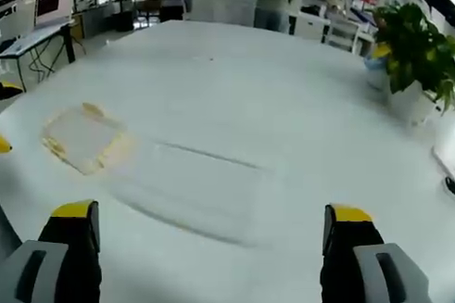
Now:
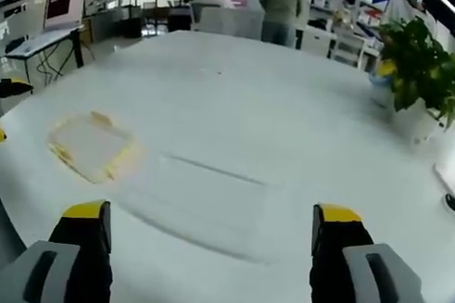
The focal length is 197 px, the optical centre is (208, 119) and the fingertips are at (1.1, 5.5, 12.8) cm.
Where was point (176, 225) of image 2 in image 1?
[171, 214]
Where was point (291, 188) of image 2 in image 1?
[288, 173]
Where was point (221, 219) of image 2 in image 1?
[217, 205]
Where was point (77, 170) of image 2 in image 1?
[69, 162]
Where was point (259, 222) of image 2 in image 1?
[257, 208]
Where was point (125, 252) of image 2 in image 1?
[121, 244]
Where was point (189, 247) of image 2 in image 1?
[187, 236]
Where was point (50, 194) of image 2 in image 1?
[44, 187]
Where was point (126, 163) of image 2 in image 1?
[118, 153]
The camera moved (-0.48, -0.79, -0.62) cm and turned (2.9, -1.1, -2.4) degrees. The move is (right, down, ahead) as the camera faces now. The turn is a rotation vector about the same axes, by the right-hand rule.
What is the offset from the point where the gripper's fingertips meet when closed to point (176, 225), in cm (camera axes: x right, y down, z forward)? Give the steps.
Match in image 1: (171, 214)
Lens distortion: too large to triangulate
Estimated depth ≈ 19.6 cm
Right of the camera ≈ -3.5 cm
Down from the camera ≈ 11.9 cm
From the fingertips = (right, down, depth) - fingertips = (-3.5, 11.9, 19.6) - (1.1, 5.5, 12.8) = (-4.6, 6.4, 6.8) cm
Between the fingers? no
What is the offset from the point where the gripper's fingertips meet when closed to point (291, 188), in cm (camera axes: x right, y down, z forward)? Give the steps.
Match in image 1: (288, 173)
Lens distortion: too large to triangulate
Estimated depth ≈ 24.2 cm
Right of the camera ≈ 11.5 cm
Down from the camera ≈ 9.5 cm
From the fingertips = (right, down, depth) - fingertips = (11.5, 9.5, 24.2) - (1.1, 5.5, 12.8) = (10.4, 4.0, 11.4) cm
Between the fingers? no
